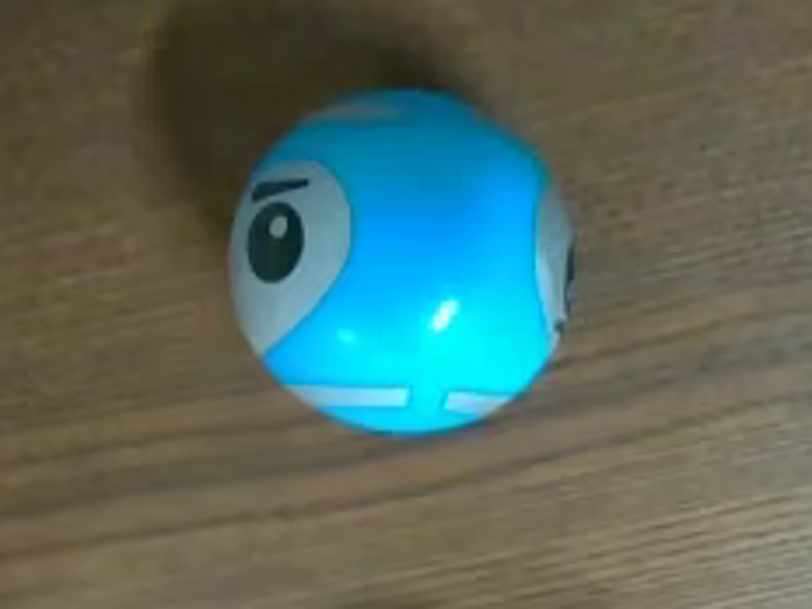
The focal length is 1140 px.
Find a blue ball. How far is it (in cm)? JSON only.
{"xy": [397, 229], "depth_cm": 17.8}
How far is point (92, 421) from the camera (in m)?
0.24
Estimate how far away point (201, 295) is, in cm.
23.8
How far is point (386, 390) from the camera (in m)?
0.19
